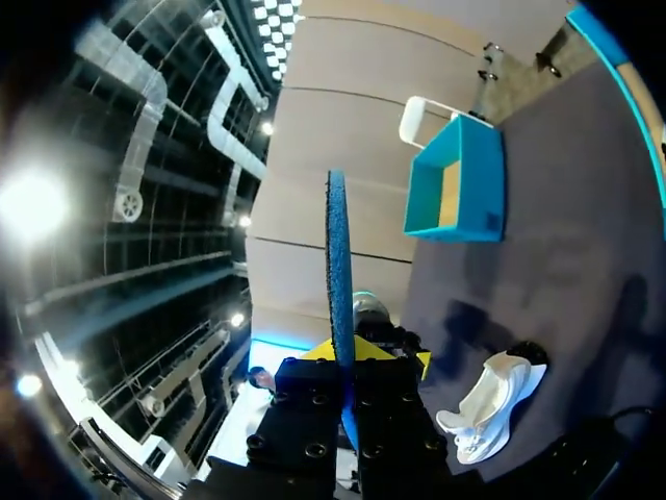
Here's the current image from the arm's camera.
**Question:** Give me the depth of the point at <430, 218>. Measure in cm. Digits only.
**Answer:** 78

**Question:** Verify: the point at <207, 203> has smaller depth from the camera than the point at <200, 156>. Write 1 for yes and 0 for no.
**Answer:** 0

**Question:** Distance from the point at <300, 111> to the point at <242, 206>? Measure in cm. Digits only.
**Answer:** 480

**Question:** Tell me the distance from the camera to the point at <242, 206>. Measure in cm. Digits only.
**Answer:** 566

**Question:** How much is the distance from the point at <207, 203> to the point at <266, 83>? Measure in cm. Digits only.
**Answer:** 361

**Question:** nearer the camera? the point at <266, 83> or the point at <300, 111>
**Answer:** point at <300, 111>

